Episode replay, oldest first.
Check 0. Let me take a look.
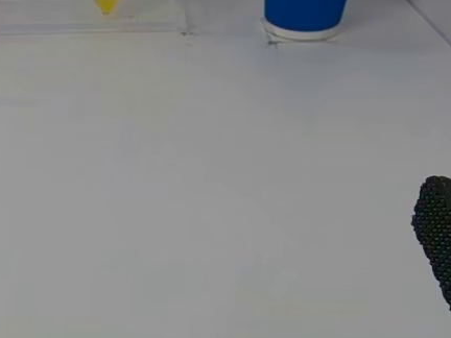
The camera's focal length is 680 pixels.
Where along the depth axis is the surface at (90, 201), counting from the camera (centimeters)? 35.5 cm
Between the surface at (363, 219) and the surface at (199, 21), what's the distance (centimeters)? 27.3 cm
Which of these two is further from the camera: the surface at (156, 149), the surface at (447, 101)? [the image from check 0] the surface at (447, 101)
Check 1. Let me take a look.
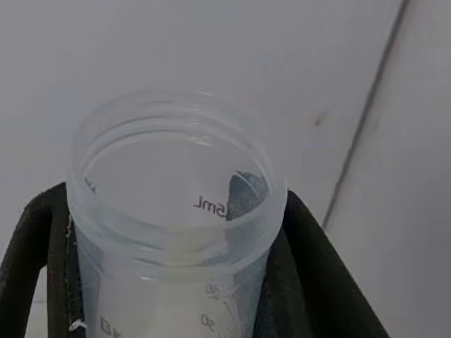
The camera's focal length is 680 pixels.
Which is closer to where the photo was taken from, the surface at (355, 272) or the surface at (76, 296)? the surface at (76, 296)
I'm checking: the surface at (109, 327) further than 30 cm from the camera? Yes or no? no
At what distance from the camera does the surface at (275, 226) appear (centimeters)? 14.0 cm
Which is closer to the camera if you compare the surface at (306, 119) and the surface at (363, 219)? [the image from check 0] the surface at (363, 219)
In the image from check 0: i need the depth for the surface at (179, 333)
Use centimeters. 28.1 cm
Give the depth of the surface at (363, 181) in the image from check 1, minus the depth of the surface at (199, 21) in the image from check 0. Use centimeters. -26.9 cm
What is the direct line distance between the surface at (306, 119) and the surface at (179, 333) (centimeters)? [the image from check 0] 20.3 cm
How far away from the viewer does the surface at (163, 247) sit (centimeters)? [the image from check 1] 12.7 cm
